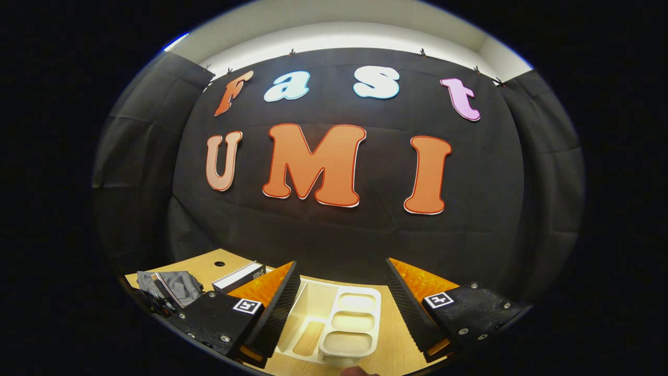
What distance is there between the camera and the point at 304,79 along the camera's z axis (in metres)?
0.54

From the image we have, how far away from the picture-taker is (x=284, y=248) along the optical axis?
2.035 feet

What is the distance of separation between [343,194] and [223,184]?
21.74 inches

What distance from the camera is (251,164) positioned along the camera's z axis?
23.30 inches

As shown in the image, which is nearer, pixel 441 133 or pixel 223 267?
pixel 441 133

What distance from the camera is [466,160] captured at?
17.62 inches

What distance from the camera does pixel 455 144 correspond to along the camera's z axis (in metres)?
0.45

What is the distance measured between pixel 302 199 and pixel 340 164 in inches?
7.21

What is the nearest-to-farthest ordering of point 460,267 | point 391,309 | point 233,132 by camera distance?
point 391,309
point 460,267
point 233,132

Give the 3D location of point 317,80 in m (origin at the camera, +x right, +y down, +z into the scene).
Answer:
(-0.070, -0.512, 0.530)

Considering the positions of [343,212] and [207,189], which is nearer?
[343,212]

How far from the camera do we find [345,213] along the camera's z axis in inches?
21.37

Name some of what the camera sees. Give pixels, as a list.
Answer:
- bookshelf (355, 324)
- schoolbag (175, 284)
- book (240, 275)

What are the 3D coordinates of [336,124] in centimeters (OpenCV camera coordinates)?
(0.5, -26.1, 51.9)

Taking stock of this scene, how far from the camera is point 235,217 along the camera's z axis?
25.50 inches

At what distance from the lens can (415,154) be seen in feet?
1.58

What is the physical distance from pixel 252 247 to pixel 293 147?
1.739 feet

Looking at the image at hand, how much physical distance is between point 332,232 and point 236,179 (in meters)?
0.47
